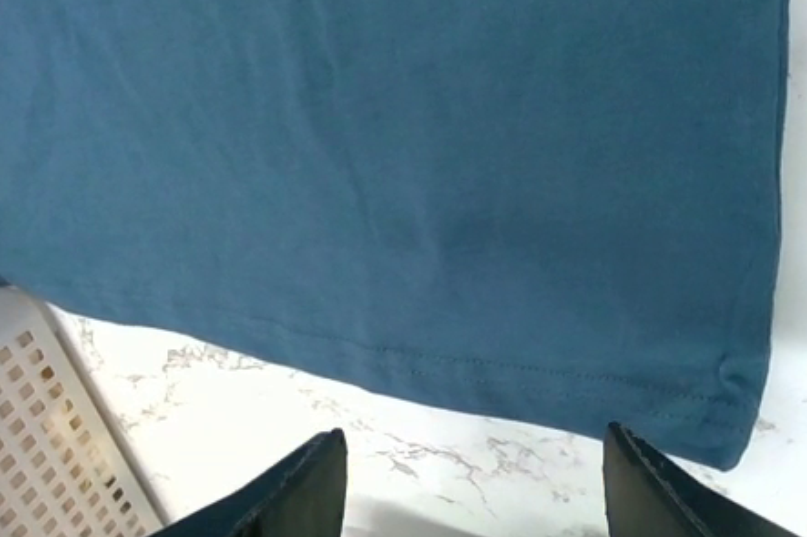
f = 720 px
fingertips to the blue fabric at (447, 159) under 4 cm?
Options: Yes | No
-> No
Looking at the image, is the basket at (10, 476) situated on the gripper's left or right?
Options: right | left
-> left
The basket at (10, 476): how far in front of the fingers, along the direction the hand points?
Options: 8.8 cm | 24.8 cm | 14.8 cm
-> 8.8 cm
